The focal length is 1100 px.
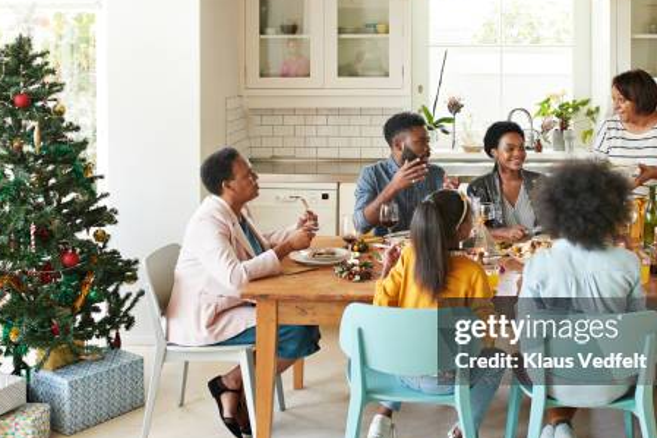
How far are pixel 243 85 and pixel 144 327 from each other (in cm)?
170

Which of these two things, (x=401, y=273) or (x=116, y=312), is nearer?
(x=401, y=273)

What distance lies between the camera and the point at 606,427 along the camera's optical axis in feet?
14.8

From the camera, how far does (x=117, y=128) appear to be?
5.69m

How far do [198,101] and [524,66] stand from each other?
7.84 feet

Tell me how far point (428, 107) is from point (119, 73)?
2.19 meters

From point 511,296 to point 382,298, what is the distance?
19.8 inches

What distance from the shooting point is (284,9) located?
22.0 ft

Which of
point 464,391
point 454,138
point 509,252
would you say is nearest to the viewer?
point 464,391

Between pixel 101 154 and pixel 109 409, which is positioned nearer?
pixel 109 409

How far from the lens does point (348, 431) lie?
358 cm

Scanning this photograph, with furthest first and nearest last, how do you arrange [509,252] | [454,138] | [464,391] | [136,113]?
[454,138] > [136,113] > [509,252] > [464,391]

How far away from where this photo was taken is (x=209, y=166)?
431 cm

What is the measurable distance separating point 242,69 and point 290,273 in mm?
2885

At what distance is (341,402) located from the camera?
16.0 ft

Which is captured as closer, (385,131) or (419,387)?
(419,387)

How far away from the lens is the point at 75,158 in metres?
4.70

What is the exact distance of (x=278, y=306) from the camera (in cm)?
381

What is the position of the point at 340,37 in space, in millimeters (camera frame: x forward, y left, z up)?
(6735, -72, 1103)

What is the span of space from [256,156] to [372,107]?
2.64 ft

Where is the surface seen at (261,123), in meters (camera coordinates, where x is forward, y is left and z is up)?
(7.03, 0.43, 0.60)

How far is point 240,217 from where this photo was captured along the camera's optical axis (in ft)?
14.7

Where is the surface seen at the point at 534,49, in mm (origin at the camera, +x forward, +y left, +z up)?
(7008, -1311, 1079)
